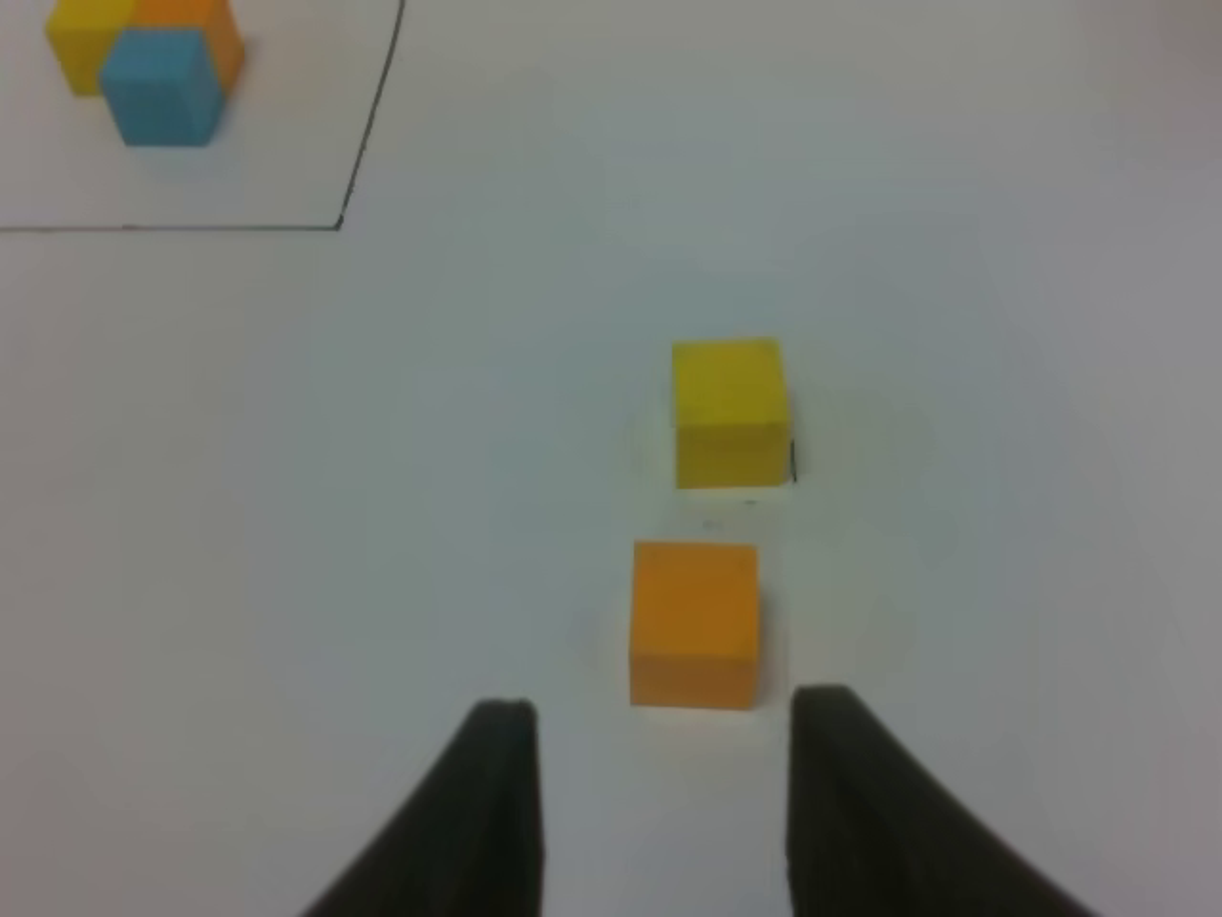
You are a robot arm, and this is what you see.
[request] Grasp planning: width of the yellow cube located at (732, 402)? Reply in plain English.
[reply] Best guess: 1.6 in.
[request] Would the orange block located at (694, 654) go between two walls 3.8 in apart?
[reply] yes
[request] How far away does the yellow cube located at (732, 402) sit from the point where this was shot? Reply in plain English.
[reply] 16.2 in or so.
